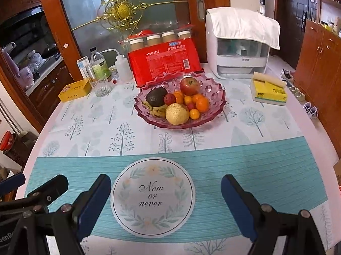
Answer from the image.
Does the red apple at <190, 86> stretch wider than 10 cm? Yes or no? Answer: no
At what distance from the camera does the yellow sponge pack at <269, 89> appear? Answer: 43.7 cm
